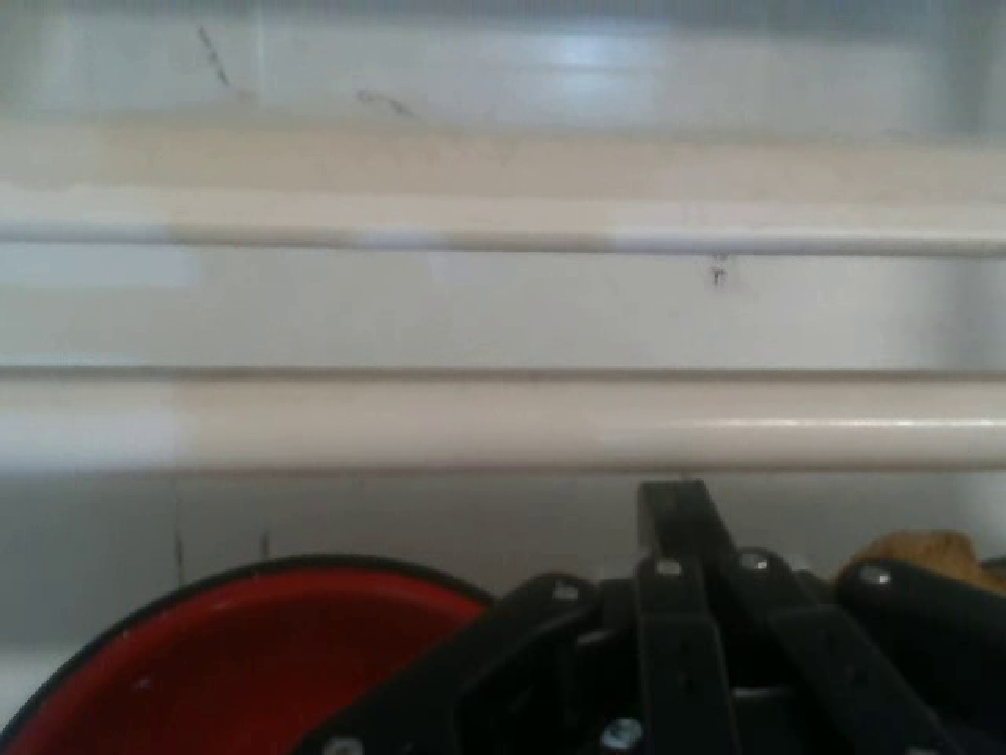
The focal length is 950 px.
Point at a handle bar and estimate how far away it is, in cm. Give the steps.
Pixel: (503, 422)
Endpoints: (503, 381), (503, 467)
Size in the image = 467 - 381 = 86 px
Physical size ≈ 1.5 cm
Distance from the camera = focal length * physical size / size in the image = 950 * 1.5 / 86 = 16.6 cm
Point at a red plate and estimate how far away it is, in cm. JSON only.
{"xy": [238, 662], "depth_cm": 23.8}
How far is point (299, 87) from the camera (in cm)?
33.0
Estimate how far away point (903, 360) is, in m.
0.320
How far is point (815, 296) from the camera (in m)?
0.325
